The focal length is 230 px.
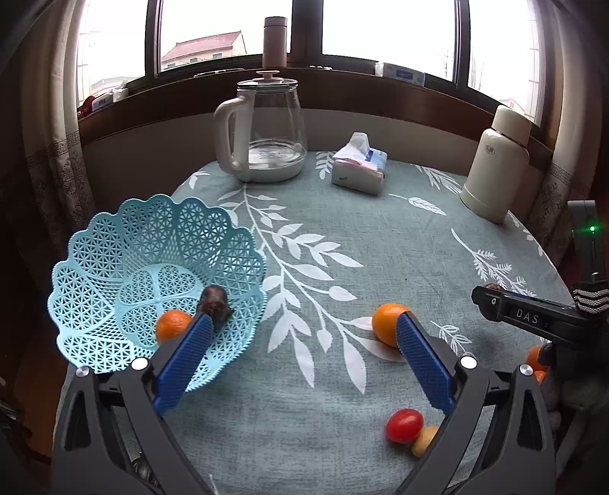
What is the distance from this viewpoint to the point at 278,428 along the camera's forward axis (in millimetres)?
136

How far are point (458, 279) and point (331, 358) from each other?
20.2cm

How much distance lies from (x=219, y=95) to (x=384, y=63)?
1.476ft

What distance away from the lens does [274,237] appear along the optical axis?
29.9 centimetres

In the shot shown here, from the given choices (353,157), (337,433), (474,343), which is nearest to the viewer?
(337,433)

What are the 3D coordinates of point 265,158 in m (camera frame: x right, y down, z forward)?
(-0.067, -0.169, 0.406)

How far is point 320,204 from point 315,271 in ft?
0.434

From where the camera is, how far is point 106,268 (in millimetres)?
194

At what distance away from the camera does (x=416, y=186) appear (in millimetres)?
448

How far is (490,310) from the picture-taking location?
166 millimetres

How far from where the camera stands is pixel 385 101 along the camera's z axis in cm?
51.0

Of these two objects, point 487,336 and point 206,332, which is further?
point 487,336

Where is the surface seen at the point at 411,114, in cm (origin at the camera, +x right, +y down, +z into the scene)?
(30.5, -37.8, 52.3)

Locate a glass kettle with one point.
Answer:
(266, 129)

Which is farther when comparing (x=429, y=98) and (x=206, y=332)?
(x=429, y=98)

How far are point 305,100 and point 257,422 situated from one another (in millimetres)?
650

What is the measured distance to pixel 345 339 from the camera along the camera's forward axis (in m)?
0.201

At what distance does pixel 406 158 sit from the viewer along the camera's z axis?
603 millimetres
